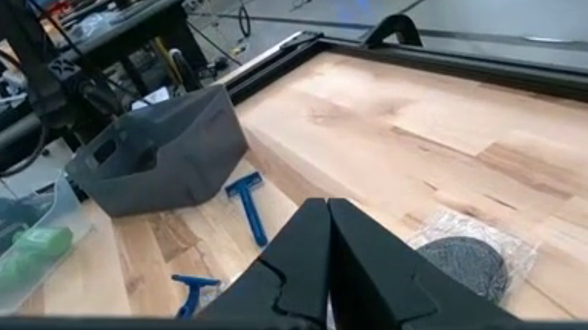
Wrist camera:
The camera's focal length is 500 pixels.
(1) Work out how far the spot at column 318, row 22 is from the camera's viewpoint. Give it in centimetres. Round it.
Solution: 407
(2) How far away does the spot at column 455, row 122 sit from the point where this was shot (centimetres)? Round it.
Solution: 47
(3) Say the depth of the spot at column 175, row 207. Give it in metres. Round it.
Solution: 0.56
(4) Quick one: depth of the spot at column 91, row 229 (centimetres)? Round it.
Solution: 62
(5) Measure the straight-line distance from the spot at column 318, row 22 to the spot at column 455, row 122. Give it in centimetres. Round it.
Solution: 378
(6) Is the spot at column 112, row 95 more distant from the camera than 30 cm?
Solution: Yes
